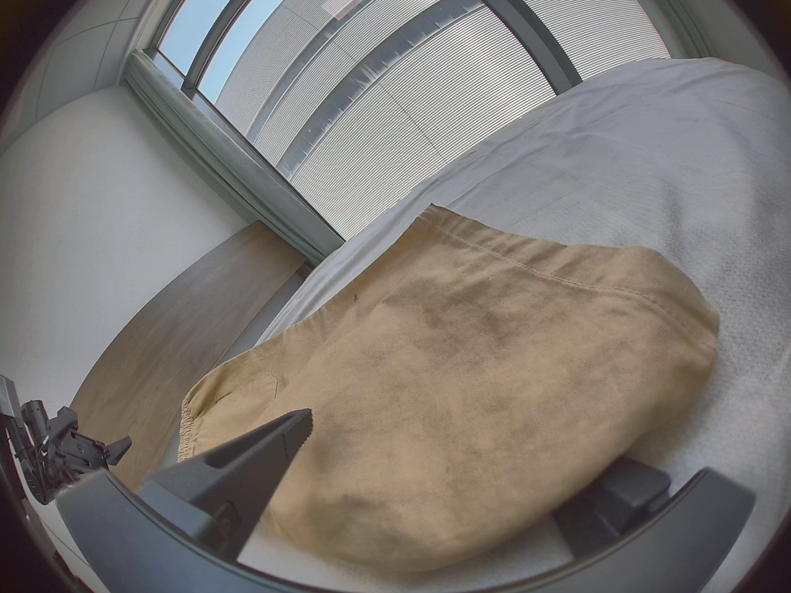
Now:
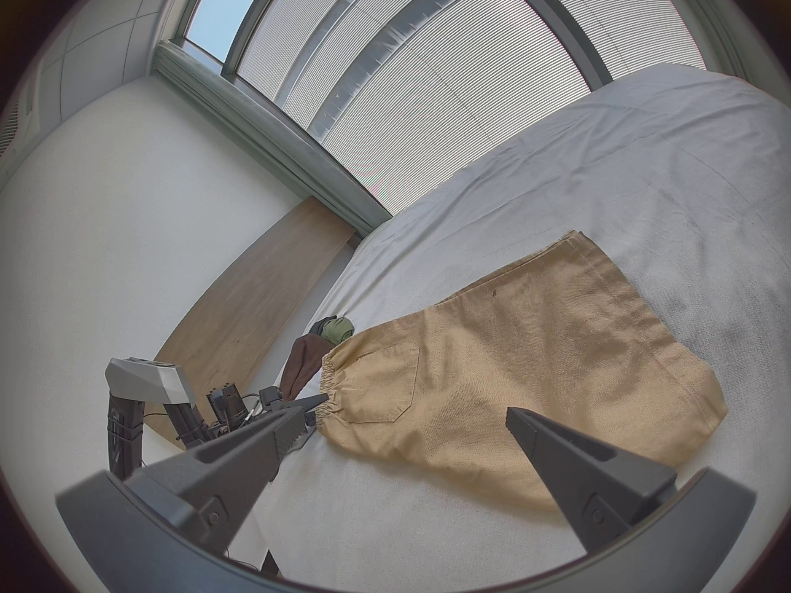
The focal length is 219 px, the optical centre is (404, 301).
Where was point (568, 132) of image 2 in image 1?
[543, 118]
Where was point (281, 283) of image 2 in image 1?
[211, 318]
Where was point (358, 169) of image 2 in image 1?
[308, 191]
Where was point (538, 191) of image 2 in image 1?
[519, 165]
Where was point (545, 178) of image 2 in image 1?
[525, 152]
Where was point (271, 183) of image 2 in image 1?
[217, 205]
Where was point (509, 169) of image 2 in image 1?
[472, 164]
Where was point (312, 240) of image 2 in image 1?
[253, 270]
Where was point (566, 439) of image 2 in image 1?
on the gripper
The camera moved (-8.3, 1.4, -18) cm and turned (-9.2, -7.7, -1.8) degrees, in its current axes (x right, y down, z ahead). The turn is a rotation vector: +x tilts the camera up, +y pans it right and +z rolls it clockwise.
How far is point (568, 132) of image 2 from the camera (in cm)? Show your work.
Same point in image 1: (543, 118)
Lens distortion: too large to triangulate
Depth by eye ≈ 41.1 cm
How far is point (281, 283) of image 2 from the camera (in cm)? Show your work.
Same point in image 1: (211, 318)
Lens distortion: too large to triangulate
Depth by eye ≈ 101.6 cm
